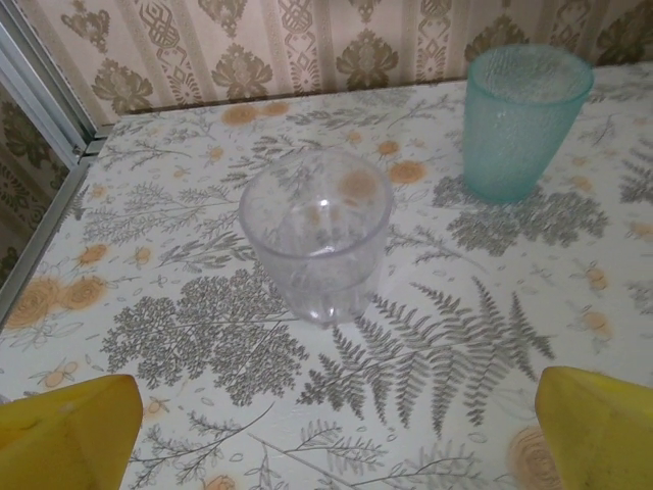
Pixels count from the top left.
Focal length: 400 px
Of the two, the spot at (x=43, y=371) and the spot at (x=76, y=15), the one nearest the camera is the spot at (x=43, y=371).
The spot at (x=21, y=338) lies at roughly 0.285 m from the camera.
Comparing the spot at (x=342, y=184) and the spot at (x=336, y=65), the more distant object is the spot at (x=336, y=65).
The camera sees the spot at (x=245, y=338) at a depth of 0.268 m.
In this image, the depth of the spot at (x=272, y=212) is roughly 0.252 m.
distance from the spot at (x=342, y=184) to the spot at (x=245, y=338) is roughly 0.122 m
